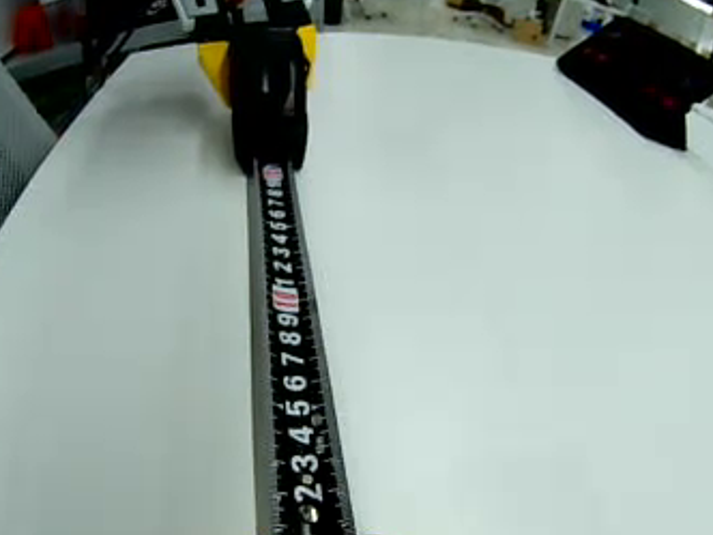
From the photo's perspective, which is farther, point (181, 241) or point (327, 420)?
point (181, 241)

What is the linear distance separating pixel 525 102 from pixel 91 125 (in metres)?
0.41

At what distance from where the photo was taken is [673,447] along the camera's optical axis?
14.8 cm

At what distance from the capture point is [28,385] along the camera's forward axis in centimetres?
14.5

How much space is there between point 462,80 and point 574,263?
0.29 m

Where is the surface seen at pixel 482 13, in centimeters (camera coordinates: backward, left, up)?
(-393.6, -129.0, 255.8)

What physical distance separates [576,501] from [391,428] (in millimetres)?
74

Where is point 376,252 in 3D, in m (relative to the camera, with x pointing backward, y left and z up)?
(-0.218, -0.010, 0.007)

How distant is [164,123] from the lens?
0.34 metres

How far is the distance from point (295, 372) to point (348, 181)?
0.14 metres

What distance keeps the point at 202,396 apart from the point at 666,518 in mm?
187

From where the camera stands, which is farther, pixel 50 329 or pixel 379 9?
pixel 379 9

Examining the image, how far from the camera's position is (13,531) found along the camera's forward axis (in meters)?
0.10

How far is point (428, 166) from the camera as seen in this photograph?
0.29 meters

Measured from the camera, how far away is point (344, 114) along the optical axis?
349mm

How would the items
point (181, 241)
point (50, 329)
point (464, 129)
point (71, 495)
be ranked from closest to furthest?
point (71, 495) → point (50, 329) → point (181, 241) → point (464, 129)

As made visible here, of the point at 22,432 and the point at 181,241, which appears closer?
the point at 22,432

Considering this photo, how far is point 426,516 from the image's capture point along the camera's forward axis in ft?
0.42

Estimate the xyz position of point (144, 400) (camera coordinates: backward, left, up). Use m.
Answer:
(-0.149, 0.077, -0.048)

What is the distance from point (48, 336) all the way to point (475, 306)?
0.626 feet

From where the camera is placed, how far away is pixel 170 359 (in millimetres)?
163

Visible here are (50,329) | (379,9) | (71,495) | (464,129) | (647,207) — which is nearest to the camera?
(71,495)

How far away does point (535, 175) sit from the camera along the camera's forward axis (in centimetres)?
29.1
